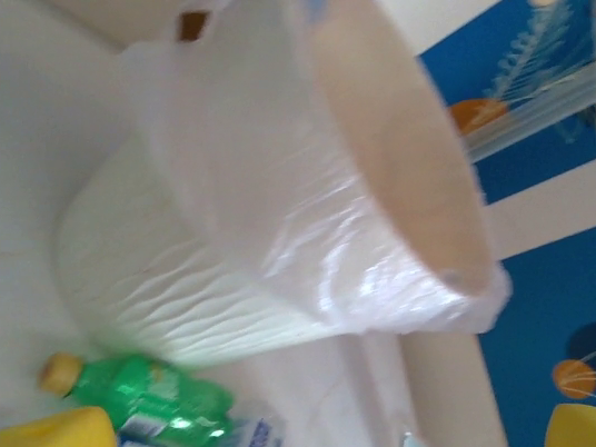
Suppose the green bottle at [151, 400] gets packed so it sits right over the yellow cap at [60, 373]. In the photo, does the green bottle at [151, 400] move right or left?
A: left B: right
A
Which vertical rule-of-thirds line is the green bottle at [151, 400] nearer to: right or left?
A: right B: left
B
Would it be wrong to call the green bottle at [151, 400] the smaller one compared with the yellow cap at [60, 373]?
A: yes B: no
A
